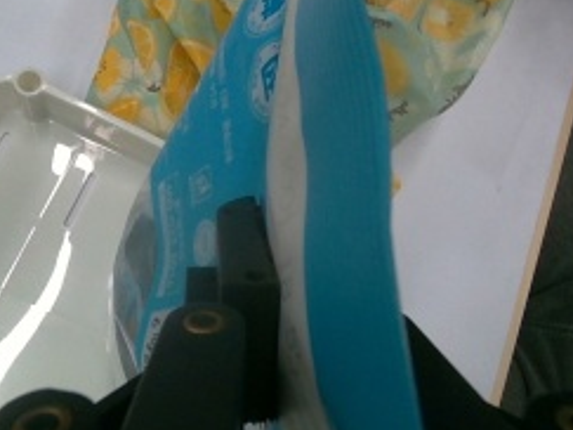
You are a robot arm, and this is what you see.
Operator: how far apart the spot at pixel [482, 235] and the spot at pixel [496, 93]
[cm]
Robot: Approx. 11.3cm.
Operator: how far away is the spot at pixel [196, 43] from the spot at pixel [194, 22]
[cm]
Robot: Approx. 1.2cm.
Operator: how much farther is the spot at pixel [425, 216] compared to the spot at pixel [196, 43]
[cm]
Robot: Approx. 7.8cm.
Operator: Of the spot at pixel [55, 154] and the spot at pixel [496, 93], which lies nearer to the camera?
Robot: The spot at pixel [55, 154].
